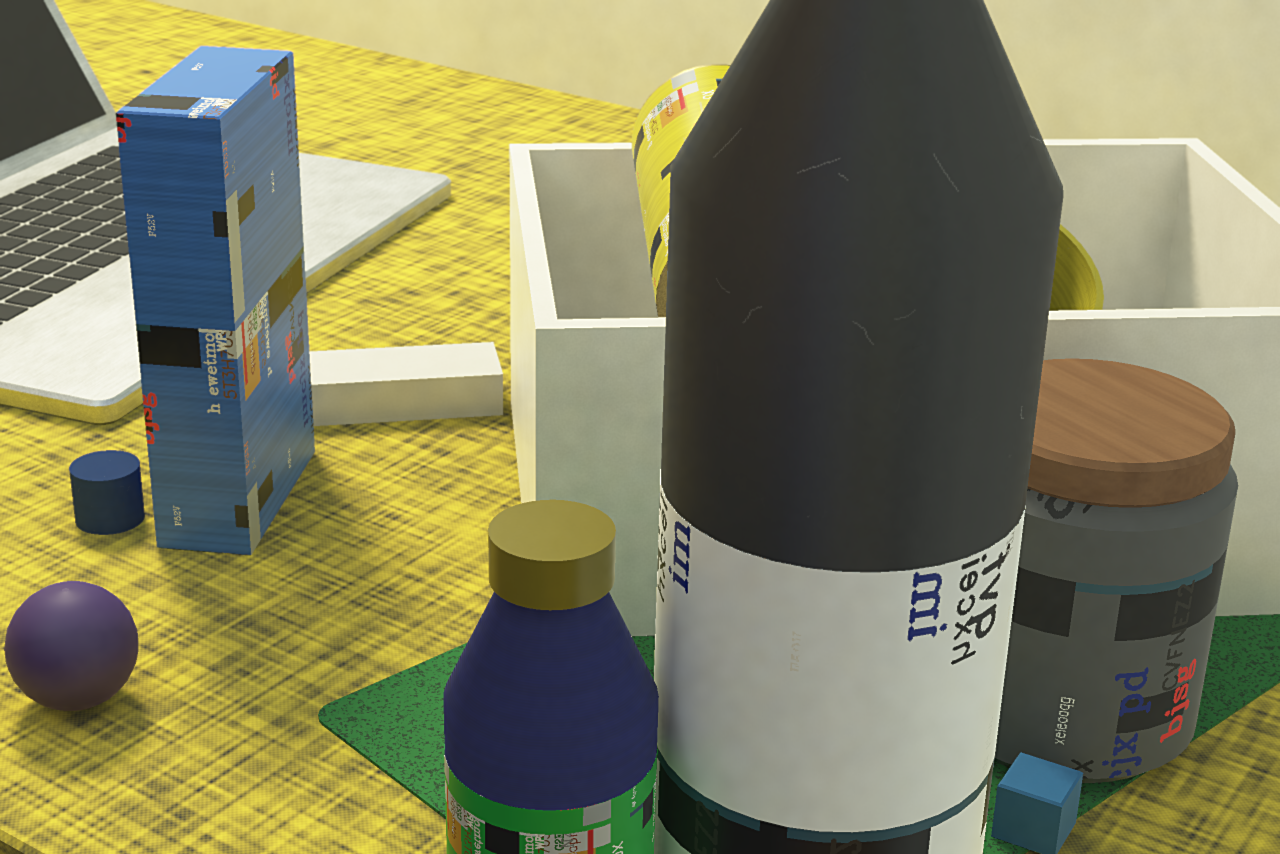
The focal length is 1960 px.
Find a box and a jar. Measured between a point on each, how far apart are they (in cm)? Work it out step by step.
Box: at (219, 293), depth: about 70.2 cm
Jar: at (1116, 569), depth: about 58.6 cm
Offset across the image: about 30.7 cm
Depth offset = 70.2 - 58.6 = 11.6 cm
Total distance = sqrt(offset across the image^2 + depth offset^2) = sqrt(30.7^2 + 11.6^2) = 32.8 cm
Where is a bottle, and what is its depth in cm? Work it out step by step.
Pixel: (551, 699)
Edges: (450, 677), (651, 677)
Size in the image = 651 - 450 = 201 px
Actual size: about 4.8 cm
Distance from the camera = focal length * actual size / size in the image = 1960 * 4.8 / 201 = 46.8 cm
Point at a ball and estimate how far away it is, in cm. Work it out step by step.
Pixel: (71, 646)
Edges: (71, 581), (71, 710)
Size in the image = 710 - 581 = 129 px
Actual size: about 4.2 cm
Distance from the camera = focal length * actual size / size in the image = 1960 * 4.2 / 129 = 63.8 cm
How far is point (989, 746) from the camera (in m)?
0.48
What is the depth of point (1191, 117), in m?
1.08
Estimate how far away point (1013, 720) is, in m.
0.62
